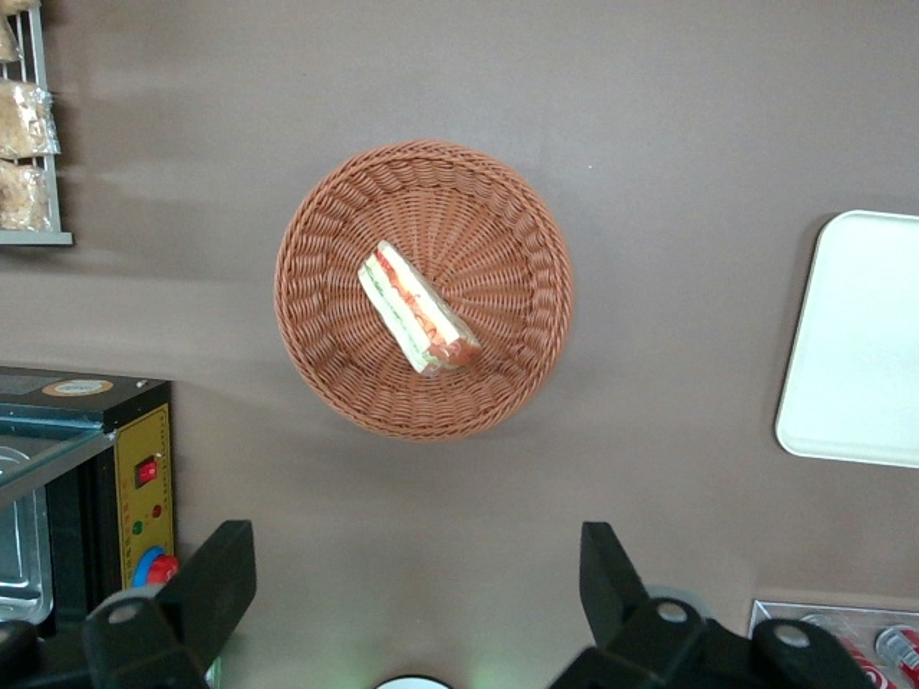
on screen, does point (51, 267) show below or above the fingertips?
In the image, point (51, 267) is above the fingertips.
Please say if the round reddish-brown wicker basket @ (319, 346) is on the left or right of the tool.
Left!
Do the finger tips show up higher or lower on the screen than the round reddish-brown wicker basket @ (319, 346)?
In the image, the finger tips appear lower than the round reddish-brown wicker basket @ (319, 346).
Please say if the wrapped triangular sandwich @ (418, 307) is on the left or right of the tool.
Left!
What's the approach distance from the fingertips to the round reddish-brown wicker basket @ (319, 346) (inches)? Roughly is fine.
Around 17in to go.
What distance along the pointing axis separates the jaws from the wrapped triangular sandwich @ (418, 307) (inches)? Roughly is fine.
Around 14in to go.
